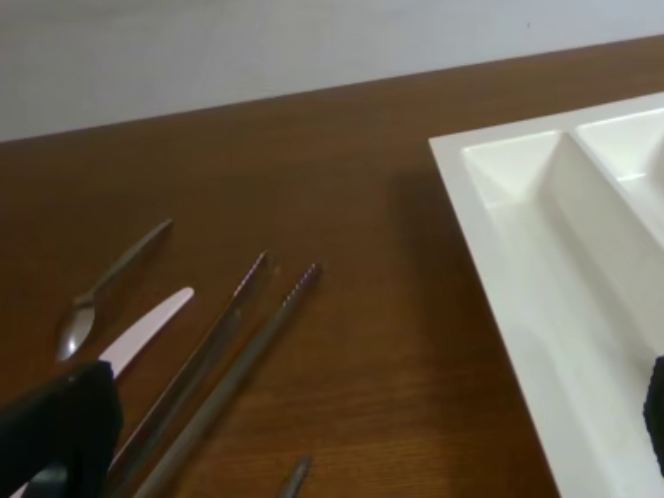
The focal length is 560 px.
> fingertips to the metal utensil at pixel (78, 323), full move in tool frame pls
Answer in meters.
0.199 to the left, then 0.162 down, then 0.212 forward
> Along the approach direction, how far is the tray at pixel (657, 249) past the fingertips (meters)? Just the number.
0.171
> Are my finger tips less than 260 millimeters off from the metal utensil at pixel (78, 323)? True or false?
False.
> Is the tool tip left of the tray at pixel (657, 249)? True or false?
True.
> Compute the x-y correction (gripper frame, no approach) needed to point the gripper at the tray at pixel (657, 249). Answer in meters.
0.138 to the right, then 0.080 down
